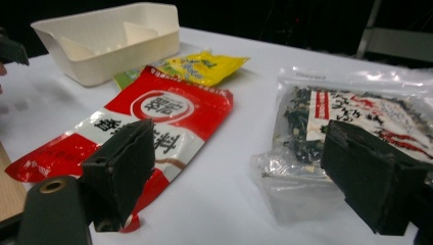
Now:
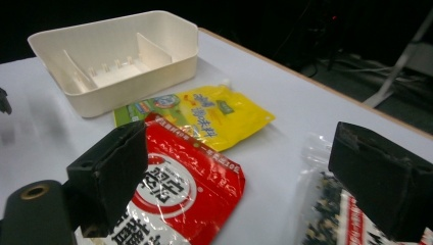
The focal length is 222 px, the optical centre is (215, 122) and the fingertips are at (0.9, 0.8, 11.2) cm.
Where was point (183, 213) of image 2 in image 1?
[185, 119]
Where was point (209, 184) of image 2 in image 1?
[204, 103]
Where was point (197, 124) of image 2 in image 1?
[187, 72]
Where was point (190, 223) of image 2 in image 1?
[192, 124]
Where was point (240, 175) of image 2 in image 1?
[228, 96]
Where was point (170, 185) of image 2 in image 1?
[171, 105]
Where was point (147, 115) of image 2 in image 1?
[143, 69]
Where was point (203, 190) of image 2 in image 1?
[199, 106]
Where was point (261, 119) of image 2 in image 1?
[240, 63]
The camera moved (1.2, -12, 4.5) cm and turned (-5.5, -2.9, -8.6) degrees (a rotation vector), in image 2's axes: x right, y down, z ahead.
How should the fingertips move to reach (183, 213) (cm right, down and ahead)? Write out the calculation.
In image 1: (185, 119)
Lens distortion: small
Corrected for the turn = (185, 119) rotated by (5.5, 2.9, 8.6) degrees = (199, 94)
Disparity in y = 94 − 213 = -119 px
Pixels from centre = 94 − 122 = -28 px
Depth = (focal length × move down − pixels from centre × move ahead) / disparity = (222 × (-12) − (-28) × 4.5) / (-119) = (-2664 − (-126)) / (-119) = -2538 / (-119) = 21.3 cm
Right of the camera = (x − centre x) × depth / focal length = (183 − 215) × 21.3 / 222 = -3.1 cm
Down from the camera = (y − centre y) × depth / focal length = (213 − 122) × 21.3 / 222 = 8.7 cm
Offset = (right, down, depth) − fingertips = (-3.1, 8.7, 21.3) − (0.9, 0.8, 11.2) = (-4.0, 7.9, 10.1) cm
Between the fingers? no
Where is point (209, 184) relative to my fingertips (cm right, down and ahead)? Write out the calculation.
In image 1: (204, 103)
Lens distortion: small
Corrected for the turn = (204, 103) rotated by (5.5, 2.9, 8.6) degrees = (220, 81)
Disparity in y = 81 − 184 = -103 px
Pixels from centre = 81 − 122 = -41 px
Depth = (focal length × move down − pixels from centre × move ahead) / disparity = (222 × (-12) − (-41) × 4.5) / (-103) = (-2664 − (-184.5)) / (-103) = -2479.5 / (-103) = 24.1 cm
Right of the camera = (x − centre x) × depth / focal length = (209 − 215) × 24.1 / 222 = -0.7 cm
Down from the camera = (y − centre y) × depth / focal length = (184 − 122) × 24.1 / 222 = 6.7 cm
Offset = (right, down, depth) − fingertips = (-0.7, 6.7, 24.1) − (0.9, 0.8, 11.2) = (-1.6, 5.9, 12.9) cm
Between the fingers? no
